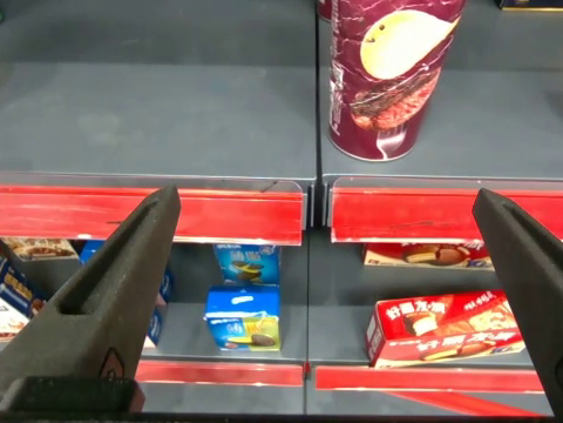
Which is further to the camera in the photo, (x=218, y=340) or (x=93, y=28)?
(x=218, y=340)

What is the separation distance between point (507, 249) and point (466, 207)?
0.156 m

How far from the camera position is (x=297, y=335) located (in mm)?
581

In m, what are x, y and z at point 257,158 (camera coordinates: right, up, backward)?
(-0.017, 0.038, -0.276)

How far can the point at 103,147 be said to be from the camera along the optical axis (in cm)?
29.3

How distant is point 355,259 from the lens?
64.8cm

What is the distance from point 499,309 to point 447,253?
0.134 m

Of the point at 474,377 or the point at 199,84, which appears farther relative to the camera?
the point at 474,377

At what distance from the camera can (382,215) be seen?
0.834 ft

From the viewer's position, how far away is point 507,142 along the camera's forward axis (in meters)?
0.268

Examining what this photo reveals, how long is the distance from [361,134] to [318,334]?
1.334 ft

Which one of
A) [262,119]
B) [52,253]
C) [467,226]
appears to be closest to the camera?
[467,226]

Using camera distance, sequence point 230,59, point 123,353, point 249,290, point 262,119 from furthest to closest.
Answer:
1. point 249,290
2. point 230,59
3. point 262,119
4. point 123,353

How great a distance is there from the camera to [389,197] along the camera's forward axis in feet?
0.820

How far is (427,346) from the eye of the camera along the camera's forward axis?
1.606 ft

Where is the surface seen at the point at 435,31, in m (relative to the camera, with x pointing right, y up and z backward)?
(0.080, 0.093, -0.193)

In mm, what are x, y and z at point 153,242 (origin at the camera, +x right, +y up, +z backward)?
(-33, -8, -100)

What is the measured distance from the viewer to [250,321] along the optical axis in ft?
1.604

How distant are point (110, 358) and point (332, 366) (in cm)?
53.1

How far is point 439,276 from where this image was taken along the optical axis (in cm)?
61.9

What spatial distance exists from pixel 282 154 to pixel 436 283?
1.467 ft

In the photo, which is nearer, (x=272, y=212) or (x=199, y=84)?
(x=272, y=212)

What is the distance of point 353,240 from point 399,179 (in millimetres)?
52
